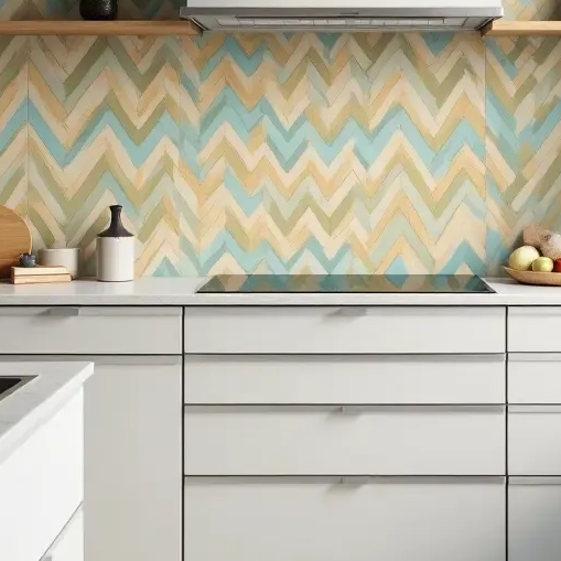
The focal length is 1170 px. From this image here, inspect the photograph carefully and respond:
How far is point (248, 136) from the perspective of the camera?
12.3ft

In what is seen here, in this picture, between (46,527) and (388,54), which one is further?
(388,54)

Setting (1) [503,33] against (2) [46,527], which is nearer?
(2) [46,527]

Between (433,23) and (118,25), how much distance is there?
3.11 feet

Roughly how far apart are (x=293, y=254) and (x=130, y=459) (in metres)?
0.86

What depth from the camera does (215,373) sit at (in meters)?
3.30

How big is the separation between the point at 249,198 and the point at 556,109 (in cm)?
103

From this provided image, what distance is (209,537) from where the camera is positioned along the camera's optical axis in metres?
3.34

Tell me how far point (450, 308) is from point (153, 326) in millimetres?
826

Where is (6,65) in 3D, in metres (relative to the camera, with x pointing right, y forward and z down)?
(-0.89, 3.80, -0.70)

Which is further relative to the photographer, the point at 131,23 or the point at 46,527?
the point at 131,23

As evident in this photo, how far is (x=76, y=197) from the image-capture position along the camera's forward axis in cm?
382

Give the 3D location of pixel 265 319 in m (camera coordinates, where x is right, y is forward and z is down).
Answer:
(-0.04, 3.28, 0.11)

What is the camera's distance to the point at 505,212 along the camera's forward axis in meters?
3.73

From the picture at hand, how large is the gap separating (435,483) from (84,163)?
1510 millimetres

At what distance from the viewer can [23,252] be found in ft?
12.3

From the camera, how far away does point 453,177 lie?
3.73 metres

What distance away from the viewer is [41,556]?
2030 millimetres

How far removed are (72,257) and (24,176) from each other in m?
0.32

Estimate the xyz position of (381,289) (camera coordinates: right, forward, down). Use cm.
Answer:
(29, 335, 2)

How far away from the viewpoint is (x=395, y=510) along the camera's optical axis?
10.8ft
